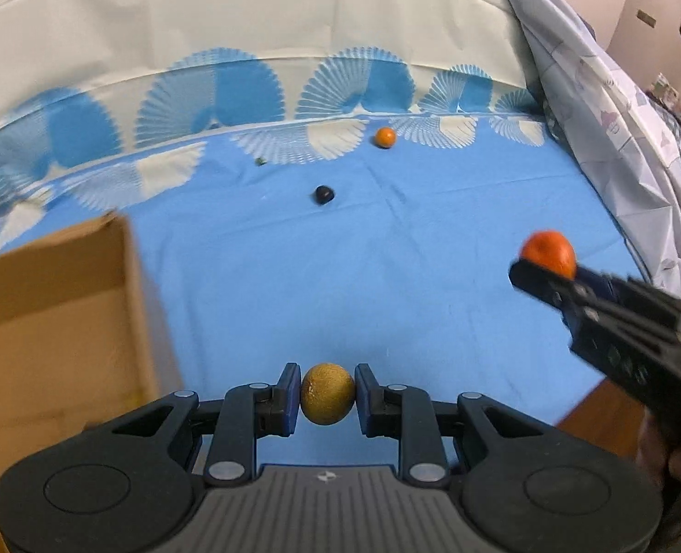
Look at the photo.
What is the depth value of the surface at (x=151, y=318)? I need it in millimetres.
259 mm
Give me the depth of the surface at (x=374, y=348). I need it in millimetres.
364 mm
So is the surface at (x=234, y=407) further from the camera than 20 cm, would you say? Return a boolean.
false
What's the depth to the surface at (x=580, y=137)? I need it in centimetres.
70.9 cm
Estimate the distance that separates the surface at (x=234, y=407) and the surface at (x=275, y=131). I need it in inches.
22.0 in
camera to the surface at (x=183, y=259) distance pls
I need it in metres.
0.394 m
